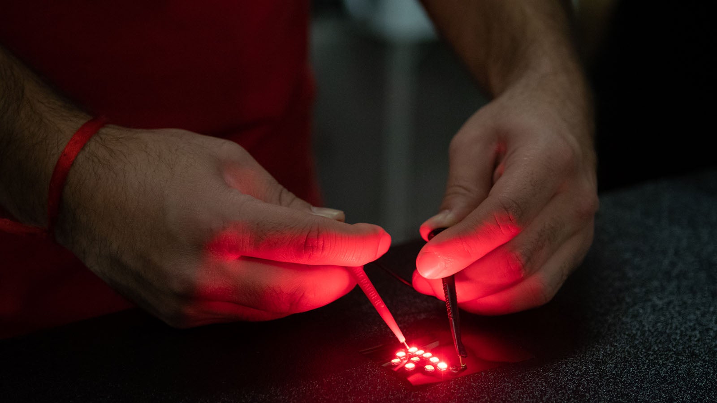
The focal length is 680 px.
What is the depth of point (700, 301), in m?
0.349
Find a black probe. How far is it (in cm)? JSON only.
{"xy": [452, 308], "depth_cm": 31.4}
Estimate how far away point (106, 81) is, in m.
0.433
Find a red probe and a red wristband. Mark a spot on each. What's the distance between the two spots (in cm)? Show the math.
Red probe: pixel (377, 302), depth ~ 31.8 cm
Red wristband: pixel (66, 166), depth ~ 30.7 cm
Offset in the image plane ~ 15.3 cm
Depth offset = 31.8 - 30.7 = 1.1 cm
Straight-line distance = sqrt(offset in the image plane**2 + depth offset**2) = sqrt(15.3**2 + 1.1**2) = 15.3 cm
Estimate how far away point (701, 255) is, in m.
0.397
